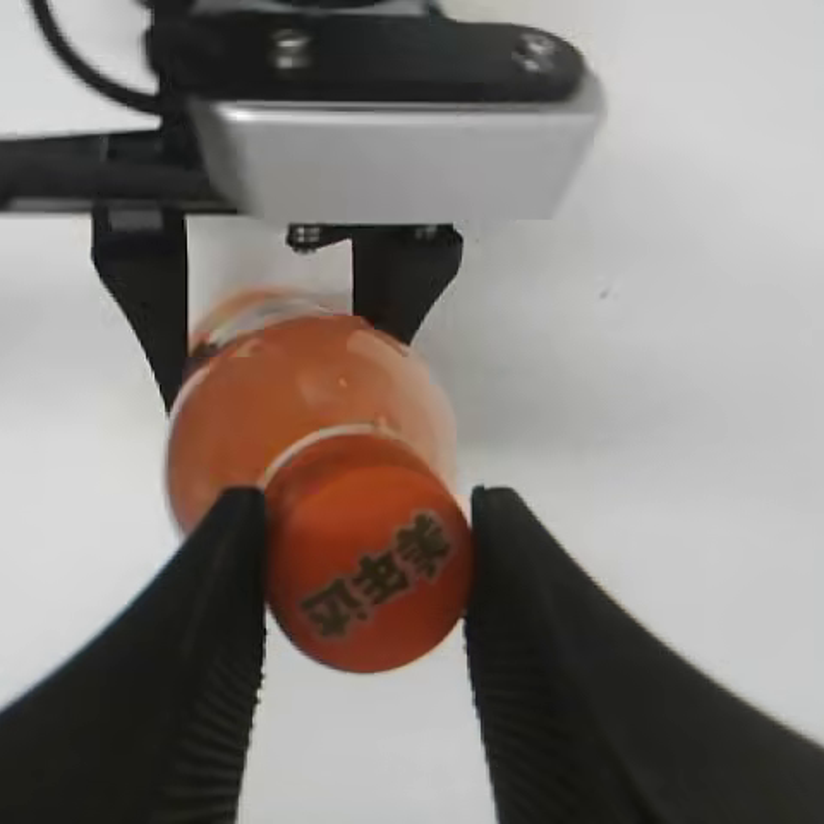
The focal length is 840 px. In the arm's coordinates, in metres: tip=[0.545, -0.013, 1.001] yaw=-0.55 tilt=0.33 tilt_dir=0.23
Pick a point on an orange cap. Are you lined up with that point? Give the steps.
Orange cap: pixel (368, 572)
Where the gripper would land: (370, 556)
Offset right in the image: about -0.003 m
Offset up in the image: about 0.003 m
Image right, in the arm's axes = (cos(yaw), sin(yaw)) = (cos(-0.55), sin(-0.55)) = (0.853, -0.523)
Image up, in the arm's axes = (-sin(yaw), cos(yaw)) = (0.523, 0.853)
Move = offset right * image right + offset up * image up = -0.003 * (0.853, -0.523) + 0.003 * (0.523, 0.853) = (-0.001, 0.004) m
New position = tip + move = (0.545, -0.013) + (-0.001, 0.004) = (0.544, -0.009) m
Distance to move = sqrt((-0.001)^2 + 0.004^2) = 0.004 m
Lined up (within 0.02 m)? 0.004 < 0.02, so yes
